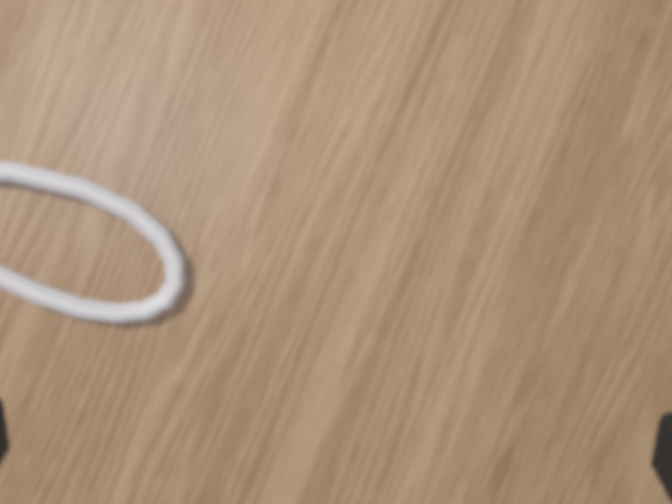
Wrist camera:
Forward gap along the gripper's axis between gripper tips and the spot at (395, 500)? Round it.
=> 0.13 m
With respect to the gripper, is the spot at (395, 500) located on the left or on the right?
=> right
